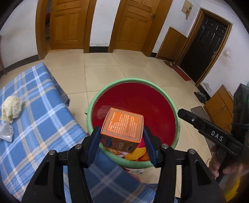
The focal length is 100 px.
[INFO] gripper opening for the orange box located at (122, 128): 4.9 cm
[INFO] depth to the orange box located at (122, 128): 11.3 cm
